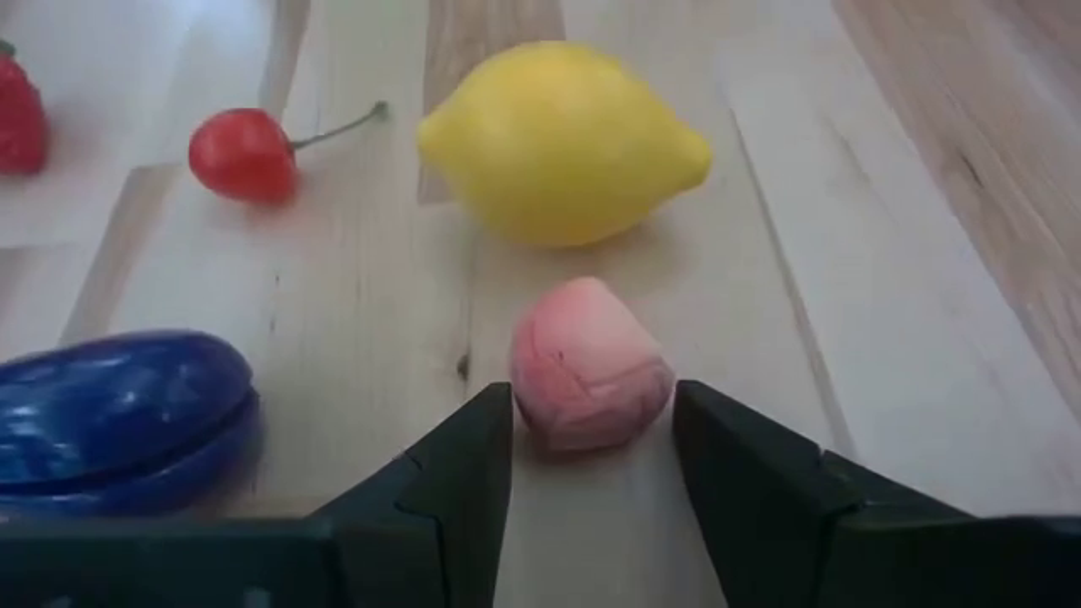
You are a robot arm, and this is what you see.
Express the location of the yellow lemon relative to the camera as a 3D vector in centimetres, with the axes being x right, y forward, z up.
0.4, 10.9, 3.1
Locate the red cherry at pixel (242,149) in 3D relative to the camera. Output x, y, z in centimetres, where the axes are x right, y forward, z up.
-7.5, 13.5, 3.9
